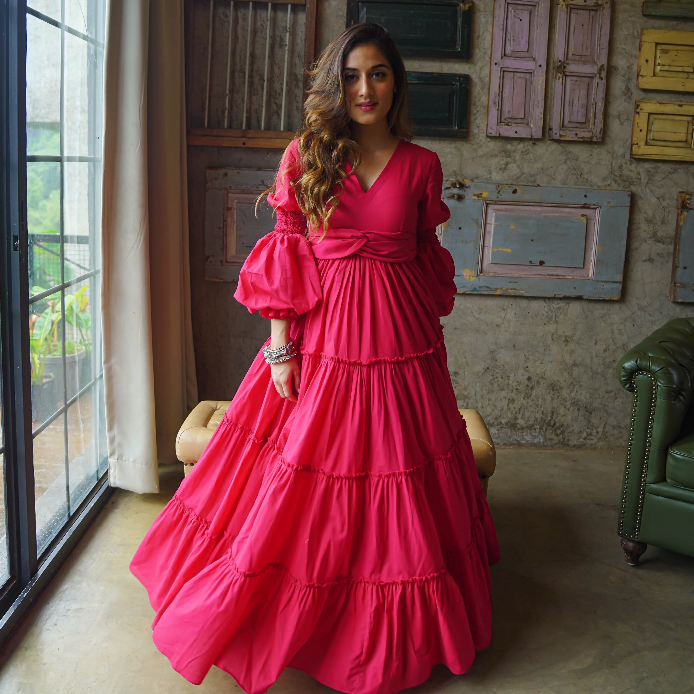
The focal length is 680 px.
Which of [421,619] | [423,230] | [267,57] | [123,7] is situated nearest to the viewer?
[421,619]

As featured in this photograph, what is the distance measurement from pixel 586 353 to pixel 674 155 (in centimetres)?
110

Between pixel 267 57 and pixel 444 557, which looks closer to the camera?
pixel 444 557

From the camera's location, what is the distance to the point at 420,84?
3.37 m

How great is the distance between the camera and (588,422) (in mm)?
3762

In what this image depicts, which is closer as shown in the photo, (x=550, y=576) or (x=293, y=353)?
(x=293, y=353)

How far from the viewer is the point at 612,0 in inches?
132

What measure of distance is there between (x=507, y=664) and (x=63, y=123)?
2279 mm

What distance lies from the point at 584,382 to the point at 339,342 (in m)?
2.27

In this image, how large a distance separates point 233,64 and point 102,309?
57.6 inches

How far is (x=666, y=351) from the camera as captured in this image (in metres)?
2.49

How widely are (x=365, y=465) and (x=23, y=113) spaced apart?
4.64ft

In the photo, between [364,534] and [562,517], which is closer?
[364,534]

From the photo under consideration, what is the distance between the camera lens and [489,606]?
2.02 metres

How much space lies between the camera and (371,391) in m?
1.86

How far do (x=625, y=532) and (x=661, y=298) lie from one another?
1573mm

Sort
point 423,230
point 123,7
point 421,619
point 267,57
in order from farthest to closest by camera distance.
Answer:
1. point 267,57
2. point 123,7
3. point 423,230
4. point 421,619

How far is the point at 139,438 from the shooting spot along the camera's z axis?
2826 millimetres

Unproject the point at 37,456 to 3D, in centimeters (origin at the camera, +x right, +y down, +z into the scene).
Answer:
(-105, 37, 232)

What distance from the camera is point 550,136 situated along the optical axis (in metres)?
3.46

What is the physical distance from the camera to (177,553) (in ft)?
6.57

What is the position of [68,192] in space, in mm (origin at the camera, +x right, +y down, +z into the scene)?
(-1010, -559, 2475)

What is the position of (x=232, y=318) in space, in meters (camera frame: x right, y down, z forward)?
(-0.60, -0.15, 3.58)
